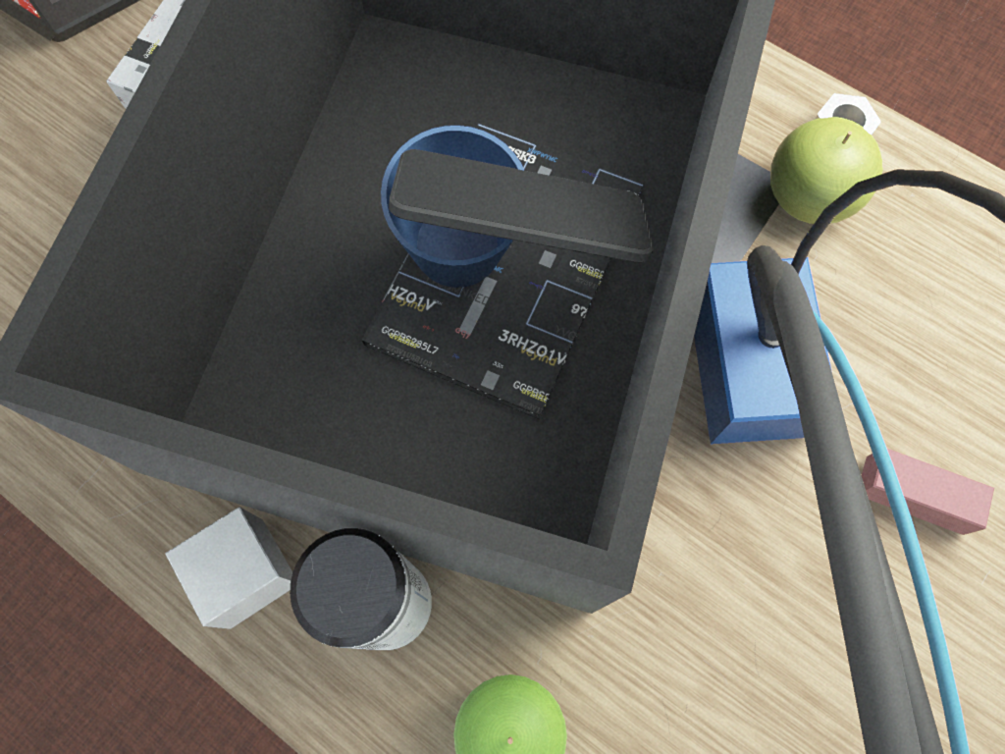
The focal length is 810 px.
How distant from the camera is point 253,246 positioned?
0.56 meters

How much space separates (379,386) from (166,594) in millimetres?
182

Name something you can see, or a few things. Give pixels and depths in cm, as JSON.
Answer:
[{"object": "can", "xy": [358, 592], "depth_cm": 36.3}]

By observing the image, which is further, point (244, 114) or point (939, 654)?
point (244, 114)

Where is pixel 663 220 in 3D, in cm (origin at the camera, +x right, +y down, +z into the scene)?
(11.4, -11.1, 57.2)

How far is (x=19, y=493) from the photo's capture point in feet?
1.69

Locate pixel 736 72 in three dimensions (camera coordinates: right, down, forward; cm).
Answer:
(11.9, -15.5, 41.0)

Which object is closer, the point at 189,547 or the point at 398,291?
the point at 189,547

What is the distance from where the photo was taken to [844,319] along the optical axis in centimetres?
54.9

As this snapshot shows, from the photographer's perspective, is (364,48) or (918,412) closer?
(918,412)

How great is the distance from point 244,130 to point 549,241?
0.22 m

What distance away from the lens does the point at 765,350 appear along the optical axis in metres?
0.48

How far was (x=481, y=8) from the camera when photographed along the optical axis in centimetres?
59.2

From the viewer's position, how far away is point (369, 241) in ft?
1.87

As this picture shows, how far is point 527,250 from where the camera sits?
0.55 metres

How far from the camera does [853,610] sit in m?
0.22

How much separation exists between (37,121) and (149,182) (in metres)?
0.27

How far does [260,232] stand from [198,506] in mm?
191
